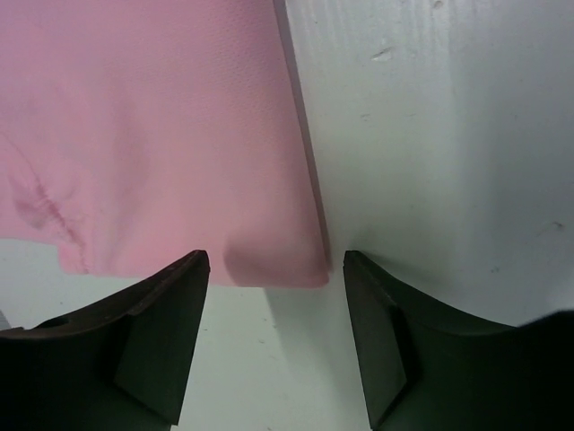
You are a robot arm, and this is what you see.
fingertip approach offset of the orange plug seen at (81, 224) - not in view
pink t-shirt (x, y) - (160, 135)
